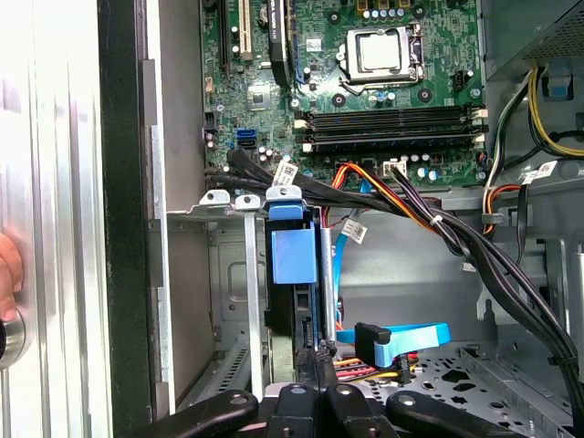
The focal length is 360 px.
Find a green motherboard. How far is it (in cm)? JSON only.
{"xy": [244, 99], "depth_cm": 32.0}
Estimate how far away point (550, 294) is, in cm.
30.4
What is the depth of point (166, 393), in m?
0.168
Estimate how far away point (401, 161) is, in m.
0.291
